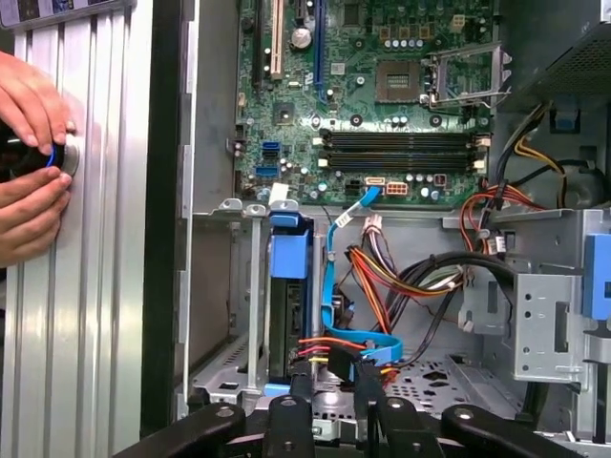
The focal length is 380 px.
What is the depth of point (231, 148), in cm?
37.6
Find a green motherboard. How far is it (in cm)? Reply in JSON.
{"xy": [340, 78], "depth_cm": 37.1}
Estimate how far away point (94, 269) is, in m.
0.419
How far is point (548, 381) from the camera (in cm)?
21.2
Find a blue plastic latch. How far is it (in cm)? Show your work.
Location: (597, 257)
Edge pixels: (596, 234), (596, 319)
Apparent size = 319 − 234 = 85 px
Physical size ≈ 4.6 cm
Distance = focal length × physical size / apparent size = 380 × 4.6 / 85 = 20.6 cm
